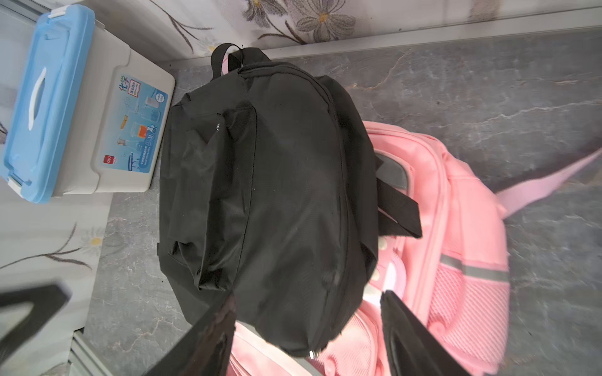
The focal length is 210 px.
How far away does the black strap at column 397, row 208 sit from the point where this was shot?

0.20 m

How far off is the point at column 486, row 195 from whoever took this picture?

0.19 m

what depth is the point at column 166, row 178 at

0.40 m

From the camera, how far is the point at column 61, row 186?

0.39 m

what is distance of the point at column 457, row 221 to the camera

0.20 m

